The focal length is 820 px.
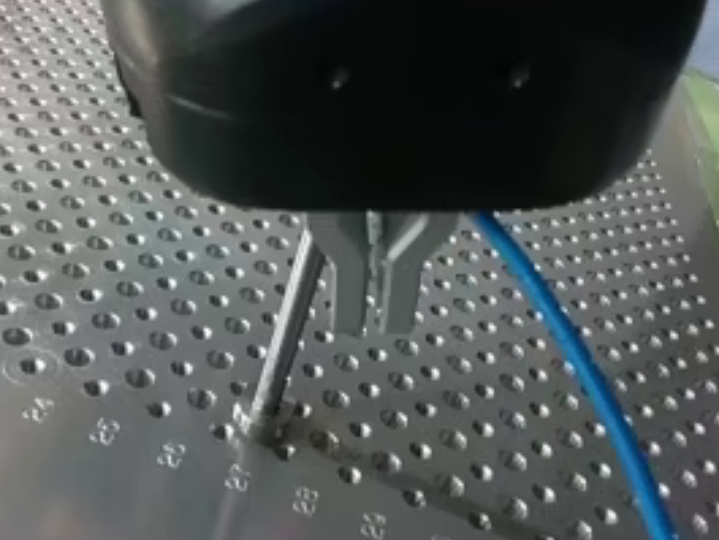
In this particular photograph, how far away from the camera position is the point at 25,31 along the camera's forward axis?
17.27 inches

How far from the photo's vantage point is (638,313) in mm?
374

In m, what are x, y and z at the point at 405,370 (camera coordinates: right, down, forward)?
(0.016, 0.035, 0.291)

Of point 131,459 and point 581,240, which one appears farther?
point 581,240

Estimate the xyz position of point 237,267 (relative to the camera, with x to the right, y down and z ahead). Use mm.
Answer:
(-47, -1, 314)

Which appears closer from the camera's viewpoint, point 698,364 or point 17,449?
point 17,449

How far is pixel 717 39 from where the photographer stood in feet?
3.384

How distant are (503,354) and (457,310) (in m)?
0.027

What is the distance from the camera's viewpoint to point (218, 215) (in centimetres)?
33.9

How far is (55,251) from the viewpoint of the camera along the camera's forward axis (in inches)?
11.56

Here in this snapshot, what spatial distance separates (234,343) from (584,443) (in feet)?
0.407

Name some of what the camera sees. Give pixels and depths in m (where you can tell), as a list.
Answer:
- thin upright post (286, 348): 0.232 m
- blue cable (573, 362)

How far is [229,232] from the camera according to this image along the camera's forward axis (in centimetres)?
33.7

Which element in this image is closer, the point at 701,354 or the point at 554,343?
the point at 554,343

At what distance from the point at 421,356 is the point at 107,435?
0.119 metres

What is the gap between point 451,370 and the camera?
29.9 centimetres

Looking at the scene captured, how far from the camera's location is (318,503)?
0.758ft

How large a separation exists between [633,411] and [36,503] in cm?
21.2
